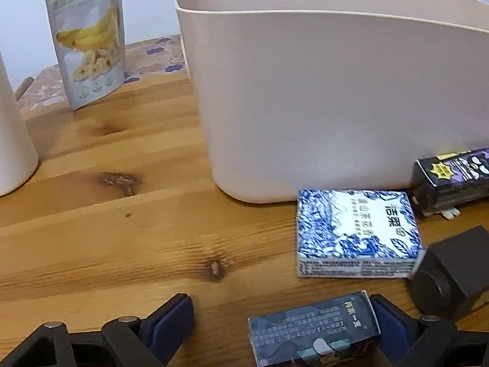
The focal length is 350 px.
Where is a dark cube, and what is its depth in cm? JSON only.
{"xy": [460, 277], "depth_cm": 13.9}
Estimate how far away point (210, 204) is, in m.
0.215
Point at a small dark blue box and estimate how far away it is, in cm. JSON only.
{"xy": [312, 341], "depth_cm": 12.2}
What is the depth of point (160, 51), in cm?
44.8
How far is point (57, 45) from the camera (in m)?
0.264
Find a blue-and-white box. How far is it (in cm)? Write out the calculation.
Pixel: (356, 239)
Endpoints: (296, 233), (420, 234)
Span in pixels = √((420 - 296)² + (234 - 233)²) = 124 px
Physical span ≈ 6.4 cm
Depth = focal length · physical span / span in pixels = 350 · 6.4 / 124 = 18.1 cm
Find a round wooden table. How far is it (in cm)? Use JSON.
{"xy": [95, 239], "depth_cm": 19.2}
